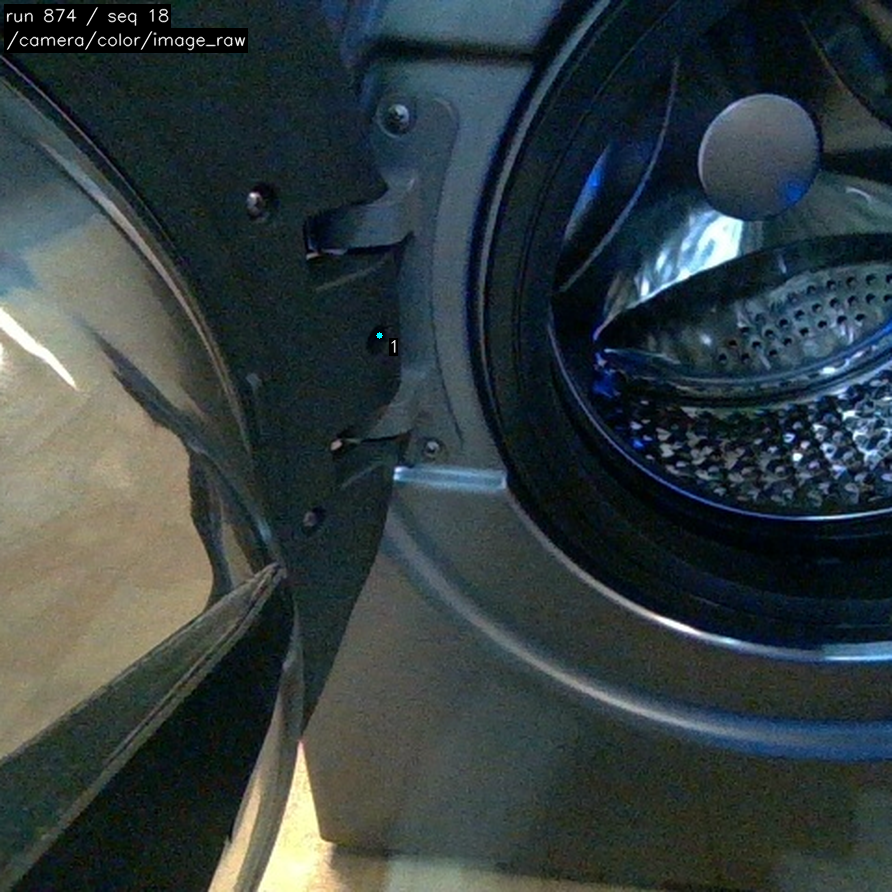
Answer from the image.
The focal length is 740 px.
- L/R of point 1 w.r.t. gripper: Left
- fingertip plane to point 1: 0.204 m
